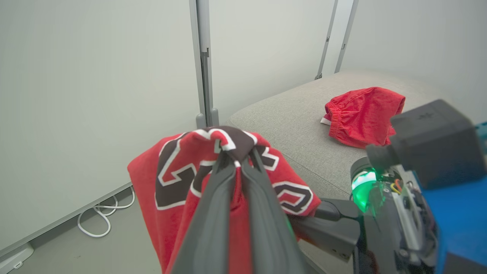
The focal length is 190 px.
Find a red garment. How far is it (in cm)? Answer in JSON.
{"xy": [360, 110], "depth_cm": 40.2}
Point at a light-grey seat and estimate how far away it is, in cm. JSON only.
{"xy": [283, 117], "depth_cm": 53.6}
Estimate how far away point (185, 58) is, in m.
0.659
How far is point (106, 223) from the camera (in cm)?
62.3
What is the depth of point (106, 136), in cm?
56.6
